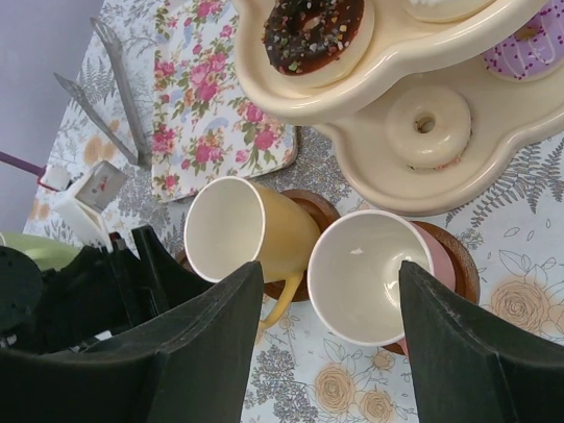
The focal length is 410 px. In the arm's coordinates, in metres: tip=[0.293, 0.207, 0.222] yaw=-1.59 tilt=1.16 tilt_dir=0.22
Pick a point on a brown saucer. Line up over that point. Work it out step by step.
Brown saucer: at (466, 283)
Spot straight below the gripper: (458, 294)
Offset right in the image ~ 0.009 m
Offset up in the image ~ 0.007 m
Image right, in the arm's axes = (cos(yaw), sin(yaw)) = (cos(-1.59), sin(-1.59)) = (-0.019, -1.000)
Image up, in the arm's axes = (-sin(yaw), cos(yaw)) = (1.000, -0.019)
Move = offset right * image right + offset up * image up = 0.009 * (-0.019, -1.000) + 0.007 * (1.000, -0.019) = (0.007, -0.009) m
Target = tip + move = (0.293, 0.207) + (0.007, -0.009) = (0.300, 0.198) m
Length of the move = sqrt(0.007**2 + (-0.009)**2) = 0.011 m
Lined up before moving (within 0.02 m)? 0.011 < 0.02, so yes
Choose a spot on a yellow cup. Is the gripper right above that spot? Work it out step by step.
Yellow cup: at (240, 221)
Spot straight below the gripper: (458, 294)
Offset right in the image ~ -0.160 m
Offset up in the image ~ 0.061 m
Image right, in the arm's axes = (cos(yaw), sin(yaw)) = (cos(-1.59), sin(-1.59)) = (-0.019, -1.000)
Image up, in the arm's axes = (-sin(yaw), cos(yaw)) = (1.000, -0.019)
Move = offset right * image right + offset up * image up = -0.160 * (-0.019, -1.000) + 0.061 * (1.000, -0.019) = (0.064, 0.159) m
Target = tip + move = (0.293, 0.207) + (0.064, 0.159) = (0.357, 0.366) m
Length of the move = sqrt(0.064**2 + 0.159**2) = 0.171 m
Lined up (within 0.02 m)? 0.171 >= 0.02, so no
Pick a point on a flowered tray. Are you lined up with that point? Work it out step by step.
Flowered tray: at (212, 134)
Spot straight below the gripper: (458, 294)
Offset right in the image ~ -0.273 m
Offset up in the image ~ 0.193 m
Image right, in the arm's axes = (cos(yaw), sin(yaw)) = (cos(-1.59), sin(-1.59)) = (-0.019, -1.000)
Image up, in the arm's axes = (-sin(yaw), cos(yaw)) = (1.000, -0.019)
Move = offset right * image right + offset up * image up = -0.273 * (-0.019, -1.000) + 0.193 * (1.000, -0.019) = (0.198, 0.269) m
Target = tip + move = (0.293, 0.207) + (0.198, 0.269) = (0.491, 0.476) m
Length of the move = sqrt(0.198**2 + 0.269**2) = 0.334 m
Lined up (within 0.02 m)? 0.334 >= 0.02, so no
